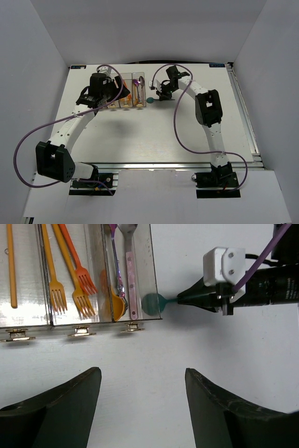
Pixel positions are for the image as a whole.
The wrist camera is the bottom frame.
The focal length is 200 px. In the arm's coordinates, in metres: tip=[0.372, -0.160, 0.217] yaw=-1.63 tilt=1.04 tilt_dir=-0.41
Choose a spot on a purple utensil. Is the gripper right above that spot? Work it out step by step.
Purple utensil: at (115, 260)
Where the gripper would land: (82, 366)
Offset right in the image: about 0.046 m
Offset up in the image: about 0.179 m
Image right, in the arm's axes = (cos(yaw), sin(yaw)) = (cos(-1.63), sin(-1.63)) = (-0.059, -0.998)
Image up, in the arm's axes = (-sin(yaw), cos(yaw)) = (0.998, -0.059)
Move = offset right * image right + offset up * image up = 0.046 * (-0.059, -0.998) + 0.179 * (0.998, -0.059) = (0.176, -0.056) m
New position = tip + move = (0.372, -0.160) + (0.176, -0.056) = (0.548, -0.216) m
Length of the move = sqrt(0.176^2 + (-0.056)^2) = 0.185 m
Lined up (within 0.02 m)? 0.185 >= 0.02, so no
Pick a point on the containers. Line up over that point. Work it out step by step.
Containers: at (154, 287)
Where the gripper would land: (82, 366)
Offset right in the image: about 0.096 m
Offset up in the image: about 0.127 m
Image right, in the arm's axes = (cos(yaw), sin(yaw)) = (cos(-1.63), sin(-1.63)) = (-0.059, -0.998)
Image up, in the arm's axes = (-sin(yaw), cos(yaw)) = (0.998, -0.059)
Move = offset right * image right + offset up * image up = 0.096 * (-0.059, -0.998) + 0.127 * (0.998, -0.059) = (0.121, -0.103) m
New position = tip + move = (0.372, -0.160) + (0.121, -0.103) = (0.493, -0.263) m
Length of the move = sqrt(0.121^2 + (-0.103)^2) = 0.159 m
Lined up to begin with (within 0.02 m)? 0.159 >= 0.02, so no
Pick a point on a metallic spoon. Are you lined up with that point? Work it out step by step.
Metallic spoon: at (130, 260)
Where the gripper would land: (82, 366)
Offset right in the image: about 0.076 m
Offset up in the image: about 0.189 m
Image right, in the arm's axes = (cos(yaw), sin(yaw)) = (cos(-1.63), sin(-1.63)) = (-0.059, -0.998)
Image up, in the arm's axes = (-sin(yaw), cos(yaw)) = (0.998, -0.059)
Move = offset right * image right + offset up * image up = 0.076 * (-0.059, -0.998) + 0.189 * (0.998, -0.059) = (0.184, -0.087) m
New position = tip + move = (0.372, -0.160) + (0.184, -0.087) = (0.556, -0.247) m
Length of the move = sqrt(0.184^2 + (-0.087)^2) = 0.204 m
Lined up (within 0.02 m)? 0.204 >= 0.02, so no
